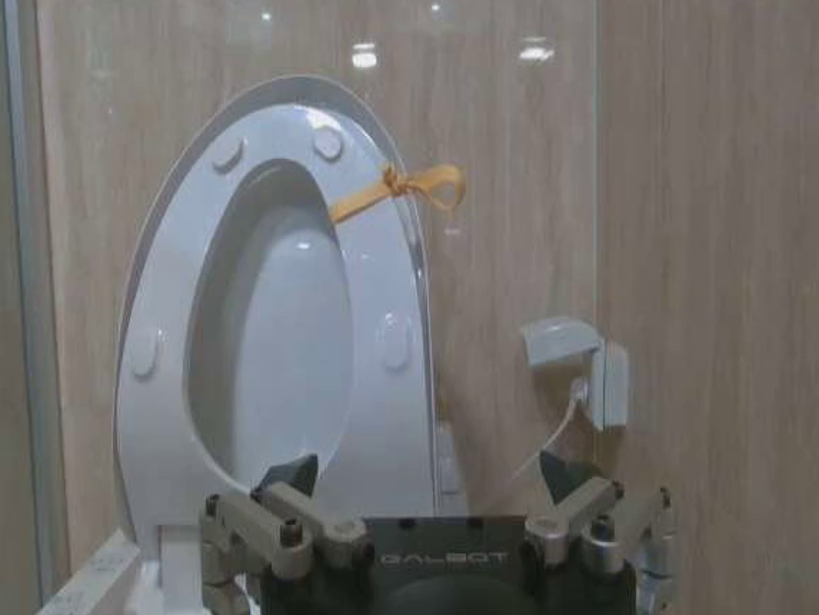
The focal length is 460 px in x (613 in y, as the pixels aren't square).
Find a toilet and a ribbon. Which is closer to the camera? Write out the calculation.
Toilet: pixel (276, 346), depth ≈ 60.6 cm
Ribbon: pixel (426, 182), depth ≈ 53.9 cm
Compare the depths: 53.9 < 60.6
Closer: ribbon
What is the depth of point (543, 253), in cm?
85.6
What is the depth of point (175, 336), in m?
0.542
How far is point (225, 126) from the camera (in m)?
0.619
